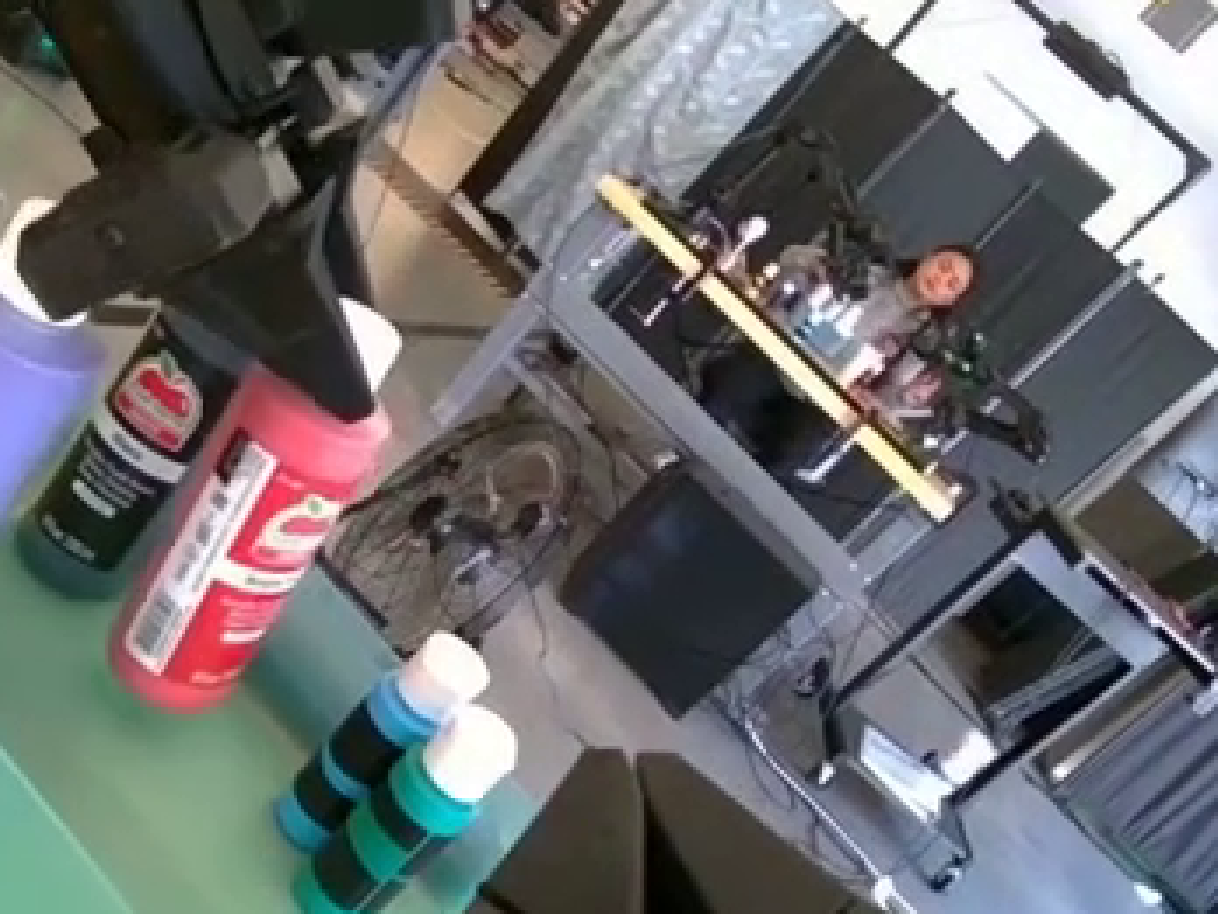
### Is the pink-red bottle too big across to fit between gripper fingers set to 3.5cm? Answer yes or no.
Yes

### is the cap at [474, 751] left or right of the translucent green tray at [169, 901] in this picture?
Right

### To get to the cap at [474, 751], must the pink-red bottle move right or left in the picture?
Right

